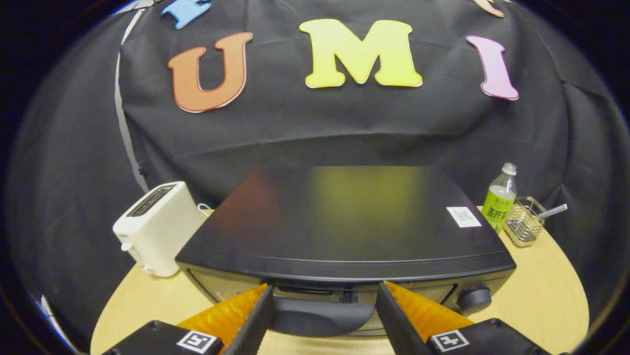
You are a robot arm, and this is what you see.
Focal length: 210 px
(1) Along the optical axis, what's the offset from the surface at (x=374, y=350) to the surface at (x=455, y=98)? Answer in a sentence.
Solution: The offset in depth of the surface at (x=455, y=98) relative to the surface at (x=374, y=350) is 32.1 cm.
(2) Along the optical axis, what's the offset from the surface at (x=437, y=342) to the surface at (x=290, y=161)? Answer in a sentence.
Solution: The offset in depth of the surface at (x=290, y=161) relative to the surface at (x=437, y=342) is 56.9 cm.
(3) Along the optical axis, what's the offset from the surface at (x=356, y=190) to the surface at (x=226, y=85)? Answer in a sentence.
Solution: The offset in depth of the surface at (x=226, y=85) relative to the surface at (x=356, y=190) is 29.8 cm.
(4) What distance is the surface at (x=221, y=145) from the camera at? Answer in a sentence.
Solution: The distance from the camera to the surface at (x=221, y=145) is 60.6 cm.
(5) Estimate how far the surface at (x=290, y=161) lies from the surface at (x=221, y=145) in the physical scene. Answer in a sentence.
Solution: The vector from the surface at (x=221, y=145) to the surface at (x=290, y=161) has a length of 22.5 cm.
(6) Q: distance between the surface at (x=455, y=98) and the surface at (x=437, y=342)? Answer in a sentence.
Solution: Taking depth into account, the surface at (x=455, y=98) and the surface at (x=437, y=342) are 69.2 cm apart.
